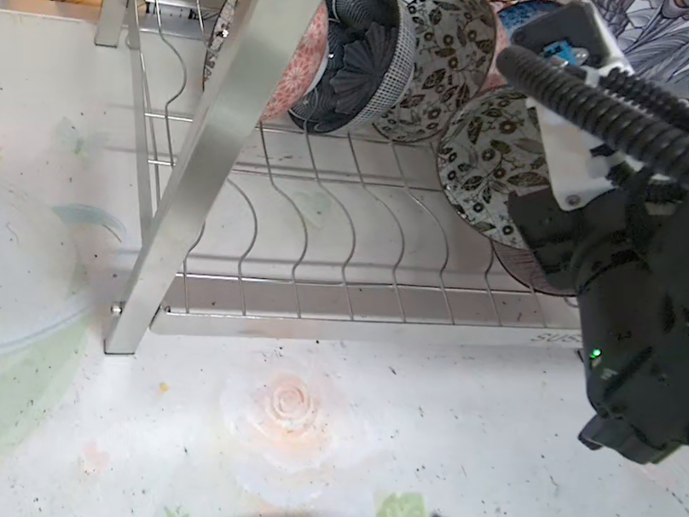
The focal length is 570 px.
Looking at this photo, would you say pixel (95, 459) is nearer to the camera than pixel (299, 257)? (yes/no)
Yes.
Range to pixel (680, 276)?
Maybe 260 millimetres.
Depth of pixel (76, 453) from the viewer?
It's 313 millimetres away.
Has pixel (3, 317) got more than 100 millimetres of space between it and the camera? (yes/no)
Yes.
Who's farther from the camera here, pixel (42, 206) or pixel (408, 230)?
Pixel (408, 230) is deeper.
